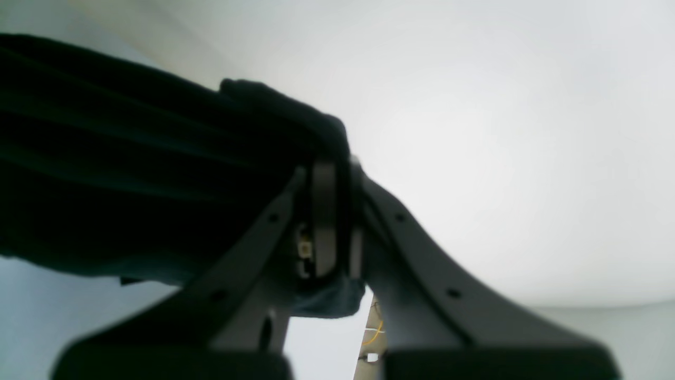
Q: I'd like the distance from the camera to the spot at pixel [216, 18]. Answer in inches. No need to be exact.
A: Around 21 inches.
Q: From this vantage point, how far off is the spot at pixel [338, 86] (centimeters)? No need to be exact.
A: Around 57 centimeters.
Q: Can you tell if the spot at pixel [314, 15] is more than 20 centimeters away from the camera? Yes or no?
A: Yes.
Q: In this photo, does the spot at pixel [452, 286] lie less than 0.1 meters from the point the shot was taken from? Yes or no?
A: Yes.
